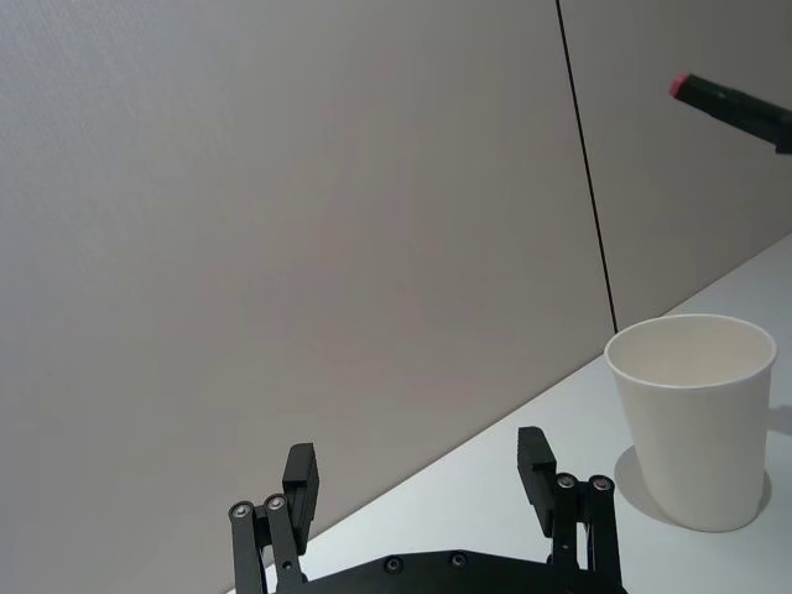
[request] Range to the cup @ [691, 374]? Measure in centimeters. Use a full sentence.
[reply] Along the camera's viewing axis, the cup @ [691, 374] is 31.6 centimeters out.
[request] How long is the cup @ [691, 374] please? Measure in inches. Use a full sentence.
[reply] Based on the photo, the length of the cup @ [691, 374] is estimated at 5.1 inches.
